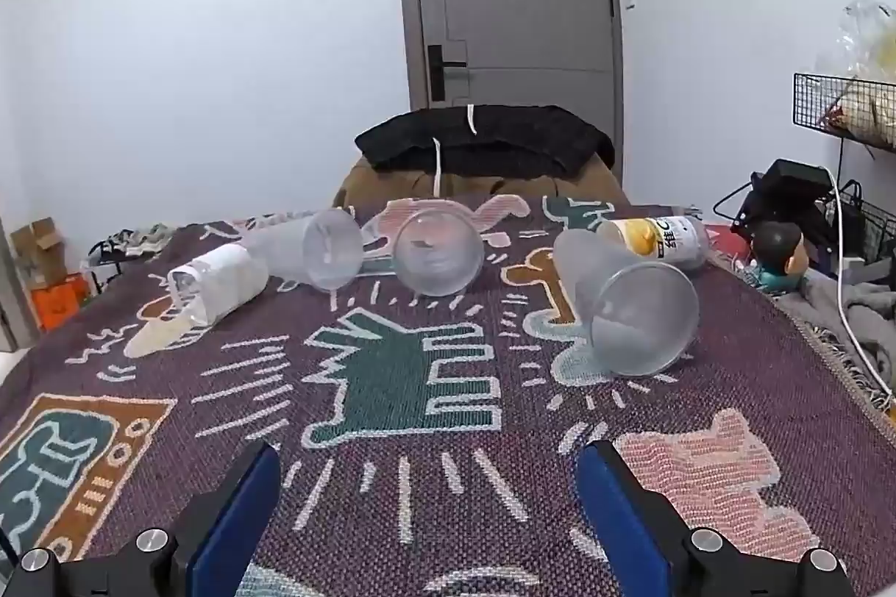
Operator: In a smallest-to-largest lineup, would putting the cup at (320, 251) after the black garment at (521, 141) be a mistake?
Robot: yes
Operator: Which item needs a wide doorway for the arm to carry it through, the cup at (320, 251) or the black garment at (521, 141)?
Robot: the black garment
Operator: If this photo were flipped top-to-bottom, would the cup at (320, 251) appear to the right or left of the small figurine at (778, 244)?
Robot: left
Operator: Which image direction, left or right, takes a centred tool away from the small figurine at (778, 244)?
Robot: left
